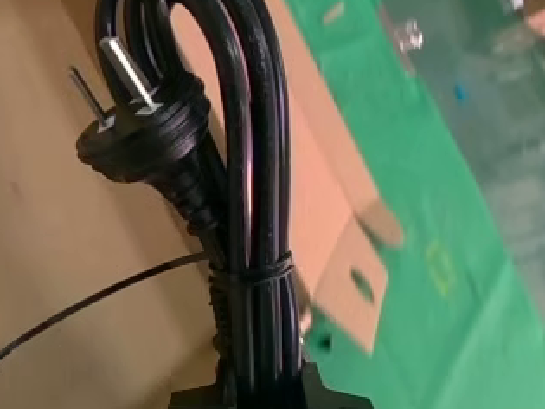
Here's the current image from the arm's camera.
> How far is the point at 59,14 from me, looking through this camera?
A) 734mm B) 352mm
B
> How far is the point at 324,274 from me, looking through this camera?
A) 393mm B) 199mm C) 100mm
A
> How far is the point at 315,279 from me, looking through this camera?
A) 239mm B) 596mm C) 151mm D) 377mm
D
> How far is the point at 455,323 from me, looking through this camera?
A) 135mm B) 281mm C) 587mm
C
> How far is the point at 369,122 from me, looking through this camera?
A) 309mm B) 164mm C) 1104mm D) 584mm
D
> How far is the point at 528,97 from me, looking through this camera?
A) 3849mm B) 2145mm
A
